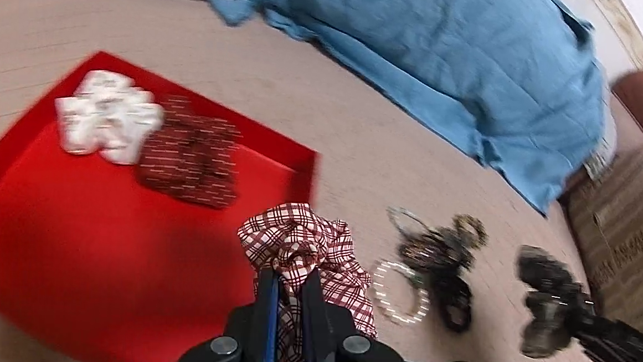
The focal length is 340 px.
**Question:** Is the 10 cm finger gap too small to fit the patterned cloth @ (184, 159)?
**Answer:** no

**Question:** is the red tray @ (110, 269) down or up from the patterned cloth @ (184, 159) in the frame
**Answer:** down

